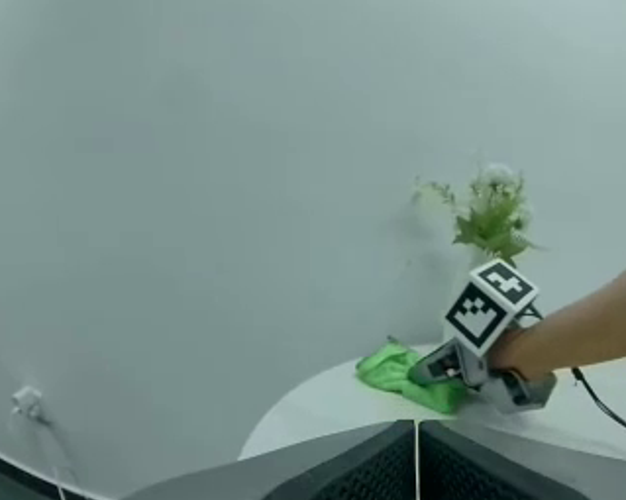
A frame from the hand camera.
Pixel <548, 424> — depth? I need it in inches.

Depth: 10.0 in.

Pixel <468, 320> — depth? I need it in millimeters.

Looks like 270 mm.

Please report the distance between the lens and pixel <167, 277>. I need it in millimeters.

Looks like 609 mm.

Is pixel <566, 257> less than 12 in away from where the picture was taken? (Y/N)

N

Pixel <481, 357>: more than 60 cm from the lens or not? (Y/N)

N

